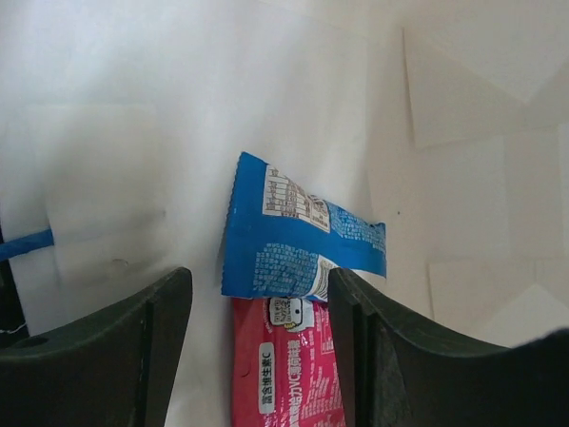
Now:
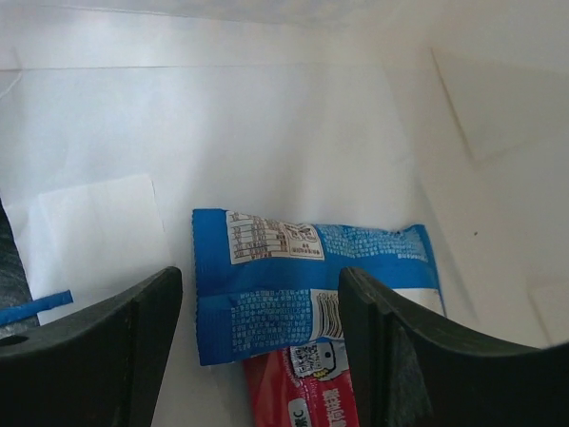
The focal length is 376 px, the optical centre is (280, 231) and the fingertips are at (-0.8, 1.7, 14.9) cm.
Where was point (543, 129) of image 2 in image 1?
[472, 135]
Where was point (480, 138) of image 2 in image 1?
[423, 128]
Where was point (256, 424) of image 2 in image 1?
[234, 357]
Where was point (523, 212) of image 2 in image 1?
[437, 201]
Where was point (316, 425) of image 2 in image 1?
[278, 367]
